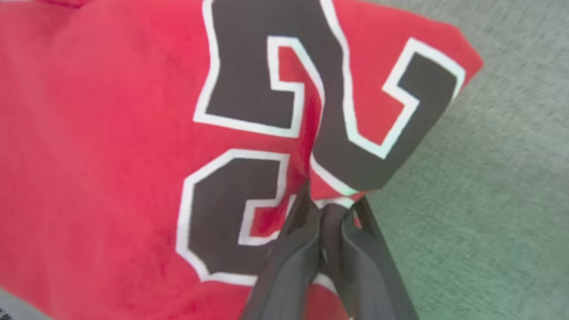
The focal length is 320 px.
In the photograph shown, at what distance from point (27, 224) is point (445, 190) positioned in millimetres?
165

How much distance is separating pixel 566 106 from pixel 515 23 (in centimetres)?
3.5

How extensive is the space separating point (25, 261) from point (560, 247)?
203 mm

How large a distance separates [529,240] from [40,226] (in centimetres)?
18.4

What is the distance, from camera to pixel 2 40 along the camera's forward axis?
0.425 feet

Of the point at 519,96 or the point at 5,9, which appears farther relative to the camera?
the point at 5,9

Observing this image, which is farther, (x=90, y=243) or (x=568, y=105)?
(x=90, y=243)

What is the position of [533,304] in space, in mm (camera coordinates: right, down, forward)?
(86, 51, 99)

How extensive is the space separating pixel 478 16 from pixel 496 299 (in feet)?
0.337

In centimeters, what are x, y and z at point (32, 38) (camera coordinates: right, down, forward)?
(-9.1, -4.4, 12.4)

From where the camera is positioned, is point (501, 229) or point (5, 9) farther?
point (5, 9)

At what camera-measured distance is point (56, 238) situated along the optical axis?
0.132 meters

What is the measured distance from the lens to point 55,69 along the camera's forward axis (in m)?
0.119

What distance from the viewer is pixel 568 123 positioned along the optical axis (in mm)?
96

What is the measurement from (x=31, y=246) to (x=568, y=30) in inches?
8.61

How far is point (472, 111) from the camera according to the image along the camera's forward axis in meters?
0.106

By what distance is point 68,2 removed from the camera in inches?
5.10

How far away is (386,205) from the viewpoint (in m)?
0.116

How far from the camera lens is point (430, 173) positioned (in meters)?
0.111

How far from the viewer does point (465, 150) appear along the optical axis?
107mm

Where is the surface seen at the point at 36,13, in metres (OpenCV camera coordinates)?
(-0.093, -0.055, 0.129)
